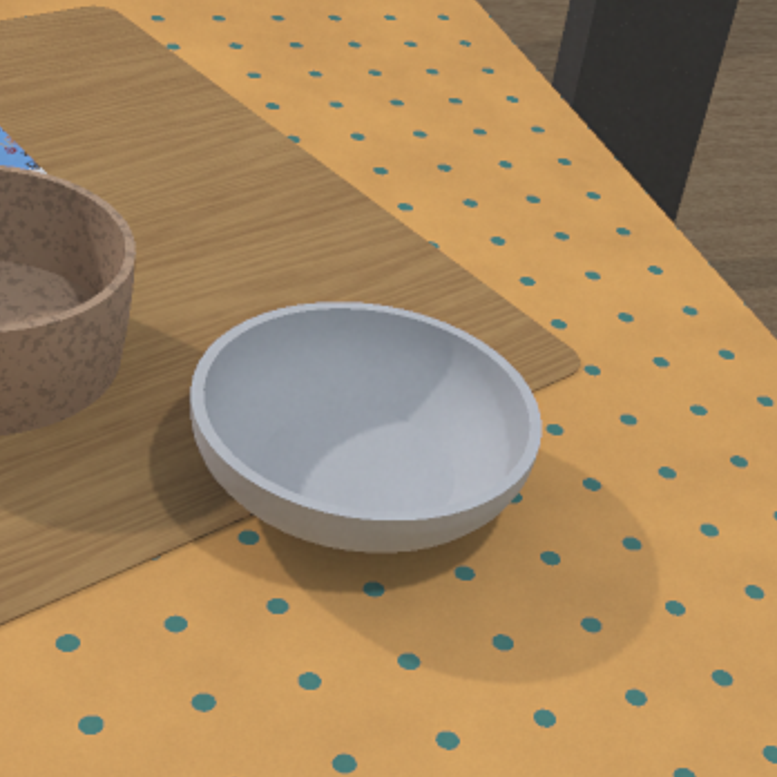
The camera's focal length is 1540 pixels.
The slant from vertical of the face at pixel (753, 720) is 90 deg.
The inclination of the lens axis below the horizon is 37 deg.
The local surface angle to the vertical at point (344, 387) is 58 deg.
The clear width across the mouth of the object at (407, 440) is 9.8 centimeters.
